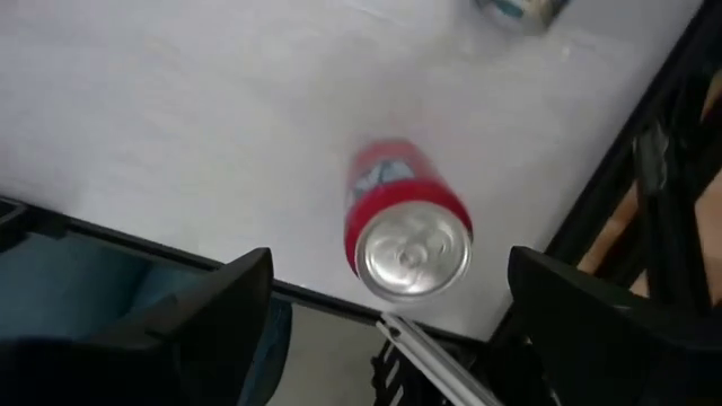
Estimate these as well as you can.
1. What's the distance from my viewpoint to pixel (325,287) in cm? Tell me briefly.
32.6 centimeters, roughly.
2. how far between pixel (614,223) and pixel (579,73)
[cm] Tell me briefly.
Estimated: 12.1 centimeters.
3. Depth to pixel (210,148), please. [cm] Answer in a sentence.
It's about 28.0 centimeters away.
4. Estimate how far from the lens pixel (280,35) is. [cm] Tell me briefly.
Close to 25.1 centimeters.
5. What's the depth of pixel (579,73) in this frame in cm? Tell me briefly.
Around 25.7 centimeters.
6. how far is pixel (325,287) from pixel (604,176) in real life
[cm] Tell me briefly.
About 24.0 centimeters apart.
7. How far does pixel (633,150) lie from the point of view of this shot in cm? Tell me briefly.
Close to 26.2 centimeters.
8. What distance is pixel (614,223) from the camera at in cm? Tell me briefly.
Maybe 28.7 centimeters.
